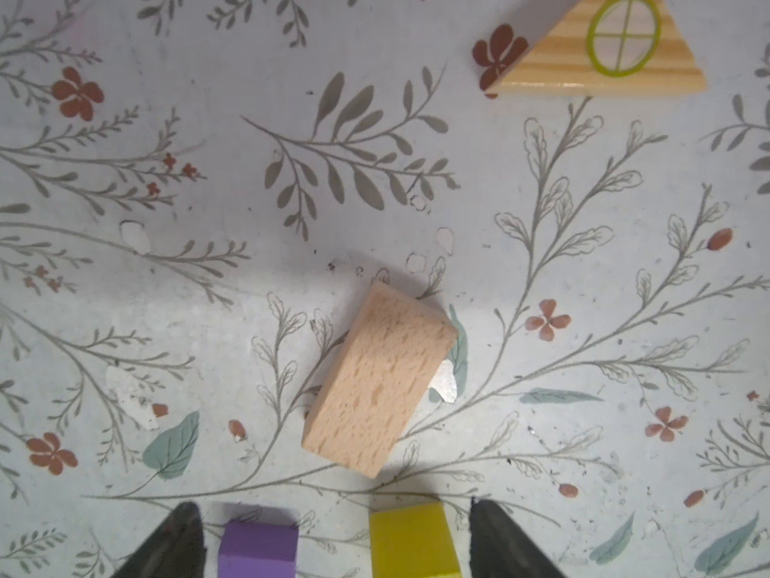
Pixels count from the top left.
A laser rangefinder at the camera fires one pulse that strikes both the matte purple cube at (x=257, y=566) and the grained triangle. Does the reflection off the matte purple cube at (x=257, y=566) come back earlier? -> no
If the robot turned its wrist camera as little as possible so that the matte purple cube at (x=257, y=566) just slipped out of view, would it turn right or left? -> right
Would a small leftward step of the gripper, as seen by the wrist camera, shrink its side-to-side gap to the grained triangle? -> no
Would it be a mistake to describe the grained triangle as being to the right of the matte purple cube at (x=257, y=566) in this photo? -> no
